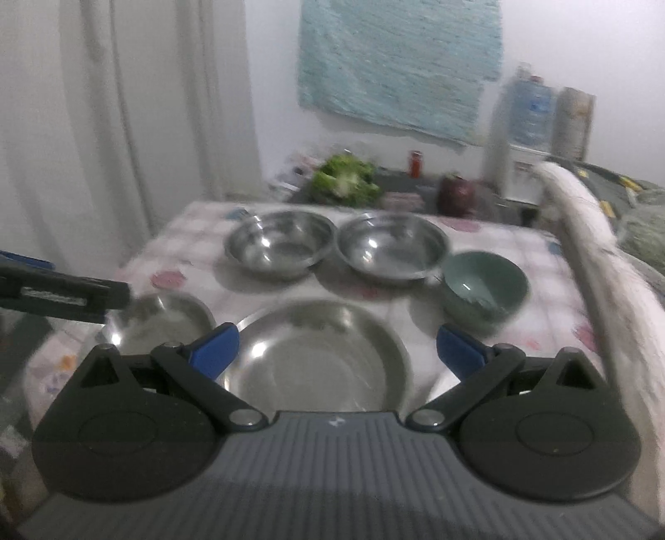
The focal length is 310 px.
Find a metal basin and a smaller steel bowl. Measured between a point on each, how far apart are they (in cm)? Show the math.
Metal basin: at (156, 319), depth ≈ 35.0 cm
Smaller steel bowl: at (393, 248), depth ≈ 46.6 cm
Gap in the image plane ≈ 33.5 cm
Depth gap = 46.6 - 35.0 = 11.6 cm
Distance = sqrt(gap in the image plane^2 + depth gap^2) = sqrt(33.5^2 + 11.6^2) = 35.5 cm
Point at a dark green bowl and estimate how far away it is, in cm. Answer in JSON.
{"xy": [483, 287], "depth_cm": 37.8}
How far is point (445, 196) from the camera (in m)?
0.66
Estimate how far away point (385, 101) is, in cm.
185.9
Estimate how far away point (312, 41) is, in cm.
174.9
